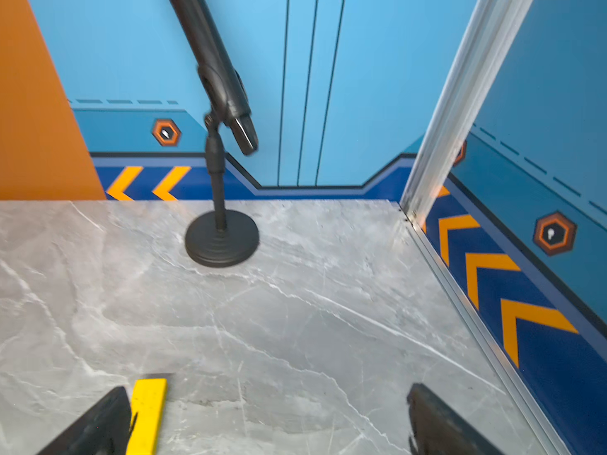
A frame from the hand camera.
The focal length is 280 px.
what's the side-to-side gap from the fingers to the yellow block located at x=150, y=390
11.8 cm left

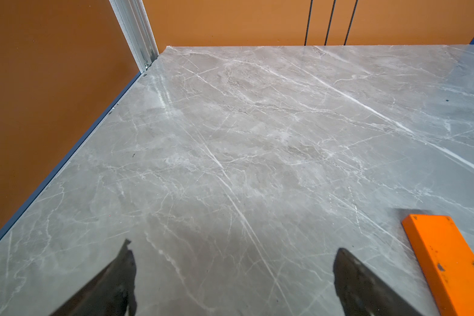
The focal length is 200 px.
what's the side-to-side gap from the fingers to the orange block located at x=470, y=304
13.7 cm right

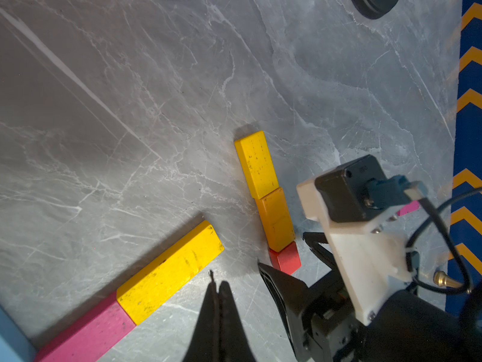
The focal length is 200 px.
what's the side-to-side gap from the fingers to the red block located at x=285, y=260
7.3 cm right

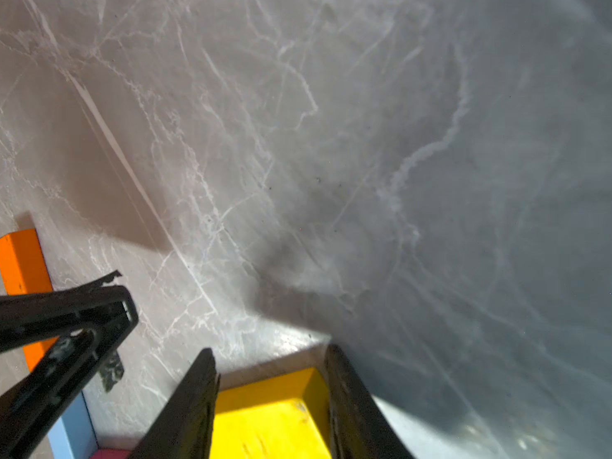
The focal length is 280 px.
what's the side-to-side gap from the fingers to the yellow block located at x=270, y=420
0.1 cm left

